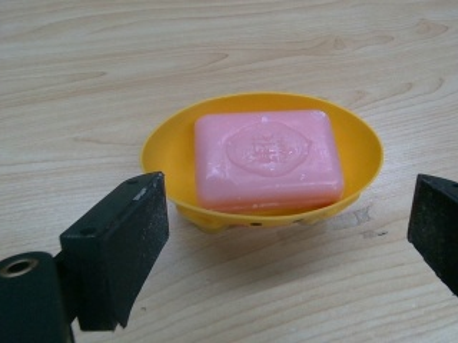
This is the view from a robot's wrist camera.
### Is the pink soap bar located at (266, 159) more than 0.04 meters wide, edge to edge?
Yep.

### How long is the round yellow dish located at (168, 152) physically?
0.126 meters.

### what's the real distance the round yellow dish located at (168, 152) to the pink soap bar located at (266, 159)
0.054 meters.

